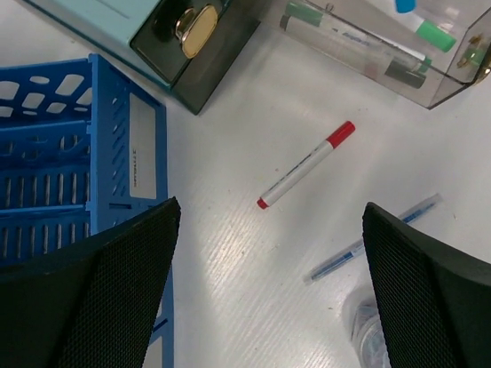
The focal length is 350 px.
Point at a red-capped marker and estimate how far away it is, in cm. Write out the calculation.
Location: (306, 164)
Endpoints: (259, 206), (353, 123)
Apparent size = √((353 − 259)² + (206 − 123)²) = 125 px
Actual size ≈ 12.4 cm
Distance = focal length × actual size / apparent size = 350 × 12.4 / 125 = 34.7 cm
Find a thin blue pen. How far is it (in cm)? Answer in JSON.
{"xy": [341, 260], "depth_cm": 33.2}
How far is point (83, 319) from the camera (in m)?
0.080
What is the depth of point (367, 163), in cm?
34.7
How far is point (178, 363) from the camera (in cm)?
33.0
